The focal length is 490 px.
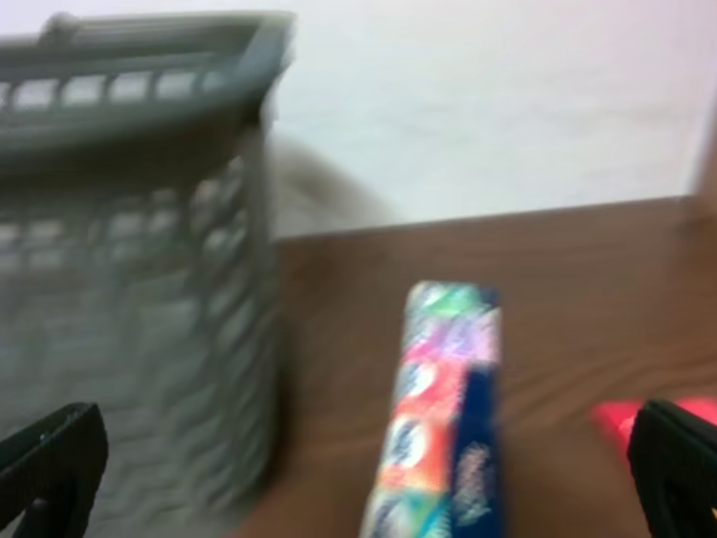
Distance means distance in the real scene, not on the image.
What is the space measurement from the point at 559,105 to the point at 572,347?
324mm

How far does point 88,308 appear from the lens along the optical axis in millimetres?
184

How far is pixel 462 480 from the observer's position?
0.271 meters

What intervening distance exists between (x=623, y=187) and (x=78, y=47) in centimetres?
66.0

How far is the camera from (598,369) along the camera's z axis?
413 millimetres

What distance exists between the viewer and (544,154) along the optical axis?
63.1cm

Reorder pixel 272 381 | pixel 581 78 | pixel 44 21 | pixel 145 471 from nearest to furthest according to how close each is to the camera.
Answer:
pixel 145 471
pixel 272 381
pixel 44 21
pixel 581 78

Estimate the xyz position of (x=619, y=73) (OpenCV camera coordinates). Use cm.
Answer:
(32.1, -24.0, 58.3)

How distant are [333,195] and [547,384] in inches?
14.04

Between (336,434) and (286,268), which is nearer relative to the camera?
(336,434)

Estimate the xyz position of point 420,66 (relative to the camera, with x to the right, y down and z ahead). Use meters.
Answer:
(0.072, -0.235, 0.558)

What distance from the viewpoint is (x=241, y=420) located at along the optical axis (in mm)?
263

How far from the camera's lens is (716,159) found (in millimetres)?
629

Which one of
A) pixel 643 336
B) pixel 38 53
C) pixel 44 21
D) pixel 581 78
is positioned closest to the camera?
pixel 38 53

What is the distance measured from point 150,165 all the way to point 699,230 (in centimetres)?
66.7

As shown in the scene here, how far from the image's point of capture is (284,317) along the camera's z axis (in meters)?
0.505

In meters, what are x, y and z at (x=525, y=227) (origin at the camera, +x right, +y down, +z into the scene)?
(0.221, -0.054, 0.636)

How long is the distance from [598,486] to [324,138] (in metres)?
0.456

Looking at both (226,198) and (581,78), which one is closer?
(226,198)

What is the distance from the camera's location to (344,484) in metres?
0.338

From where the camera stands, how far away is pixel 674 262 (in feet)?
1.786

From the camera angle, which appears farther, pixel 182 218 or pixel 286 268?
pixel 286 268

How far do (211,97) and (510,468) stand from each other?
0.311m
